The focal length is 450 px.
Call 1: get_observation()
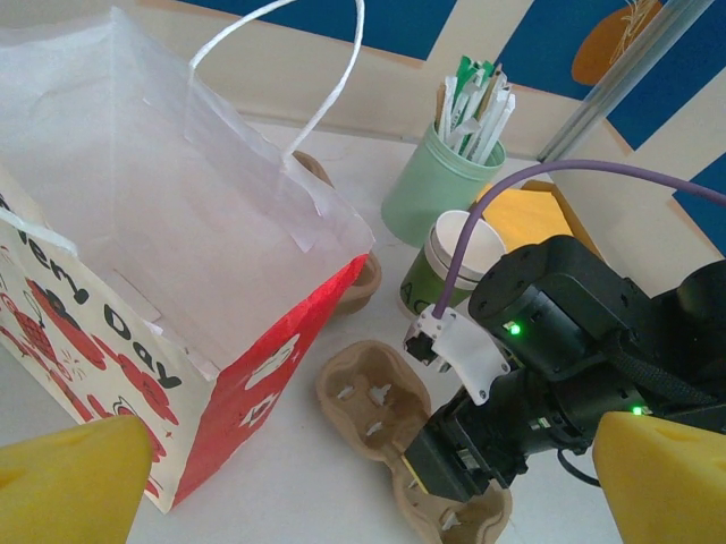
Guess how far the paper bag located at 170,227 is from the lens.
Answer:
34.4 cm
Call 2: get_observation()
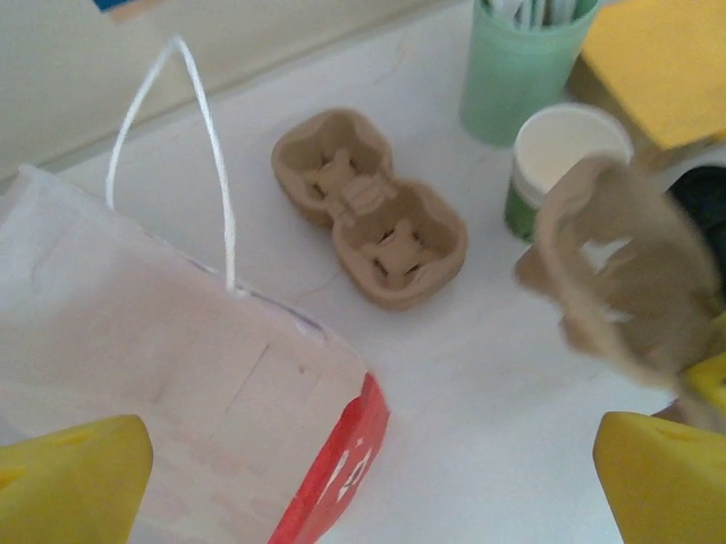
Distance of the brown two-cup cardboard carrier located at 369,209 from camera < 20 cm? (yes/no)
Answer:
No
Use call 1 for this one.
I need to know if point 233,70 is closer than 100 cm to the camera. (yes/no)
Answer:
Yes
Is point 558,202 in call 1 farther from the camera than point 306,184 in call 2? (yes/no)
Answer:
Yes
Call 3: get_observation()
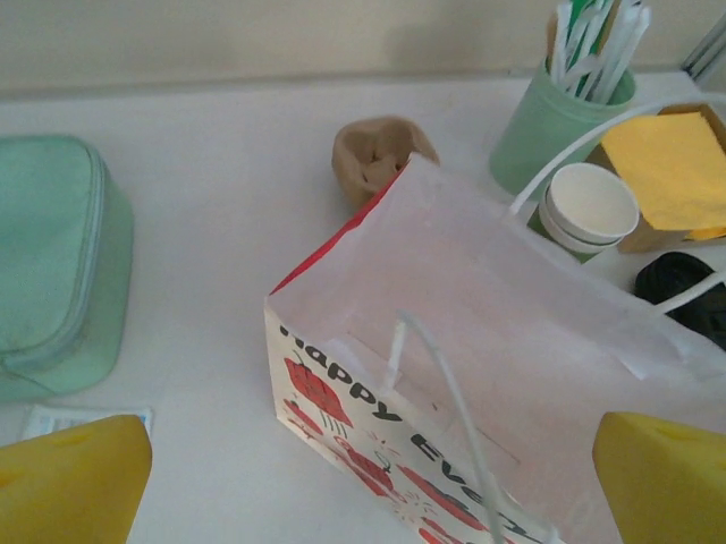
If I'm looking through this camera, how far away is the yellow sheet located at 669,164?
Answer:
59.1 cm
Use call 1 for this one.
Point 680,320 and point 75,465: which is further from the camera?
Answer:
Point 680,320
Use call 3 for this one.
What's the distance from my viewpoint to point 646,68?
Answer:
78.8 cm
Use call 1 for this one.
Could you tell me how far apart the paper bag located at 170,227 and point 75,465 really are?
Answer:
29.7 cm
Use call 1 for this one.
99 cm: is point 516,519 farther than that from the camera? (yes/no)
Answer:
No
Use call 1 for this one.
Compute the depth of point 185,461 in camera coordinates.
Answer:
24.0 cm
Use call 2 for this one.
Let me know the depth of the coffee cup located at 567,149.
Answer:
35.4 cm
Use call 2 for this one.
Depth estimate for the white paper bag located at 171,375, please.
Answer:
44.9 cm
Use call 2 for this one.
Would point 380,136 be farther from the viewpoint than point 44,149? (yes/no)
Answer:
No
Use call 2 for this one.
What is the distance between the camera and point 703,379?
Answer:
19.3 cm
